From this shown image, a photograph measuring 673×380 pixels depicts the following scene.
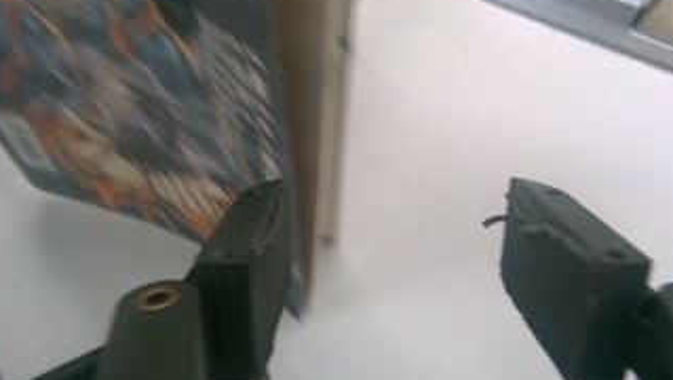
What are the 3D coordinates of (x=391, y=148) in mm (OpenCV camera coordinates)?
(37, -27, 304)

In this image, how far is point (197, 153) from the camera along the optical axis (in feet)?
0.67

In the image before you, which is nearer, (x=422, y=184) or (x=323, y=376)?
(x=323, y=376)

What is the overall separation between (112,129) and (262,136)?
88 millimetres

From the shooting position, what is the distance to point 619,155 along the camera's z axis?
292 millimetres

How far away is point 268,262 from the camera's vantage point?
0.08 m

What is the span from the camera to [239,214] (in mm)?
86

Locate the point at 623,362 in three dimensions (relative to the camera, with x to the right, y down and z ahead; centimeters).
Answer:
(4.6, 2.8, 7.1)

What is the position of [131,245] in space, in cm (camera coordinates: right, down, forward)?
(-11.5, 3.2, 26.4)

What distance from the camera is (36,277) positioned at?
0.833 feet

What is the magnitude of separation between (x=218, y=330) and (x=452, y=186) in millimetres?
228

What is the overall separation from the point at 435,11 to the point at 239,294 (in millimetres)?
406

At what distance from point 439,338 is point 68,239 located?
0.702ft

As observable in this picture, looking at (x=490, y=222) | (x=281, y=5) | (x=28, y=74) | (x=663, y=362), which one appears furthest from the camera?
(x=490, y=222)

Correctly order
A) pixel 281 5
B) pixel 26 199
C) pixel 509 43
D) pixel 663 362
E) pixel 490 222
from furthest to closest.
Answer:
pixel 509 43, pixel 26 199, pixel 490 222, pixel 281 5, pixel 663 362

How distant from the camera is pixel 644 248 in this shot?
244 millimetres

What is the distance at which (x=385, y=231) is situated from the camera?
0.857 ft

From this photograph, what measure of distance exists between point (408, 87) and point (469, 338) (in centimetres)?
19.8

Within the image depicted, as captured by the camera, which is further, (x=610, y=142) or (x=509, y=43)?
(x=509, y=43)

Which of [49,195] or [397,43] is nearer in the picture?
[49,195]

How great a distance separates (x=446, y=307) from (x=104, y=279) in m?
0.18

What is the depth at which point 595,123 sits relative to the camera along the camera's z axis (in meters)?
0.31

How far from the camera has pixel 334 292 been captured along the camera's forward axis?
0.781 ft
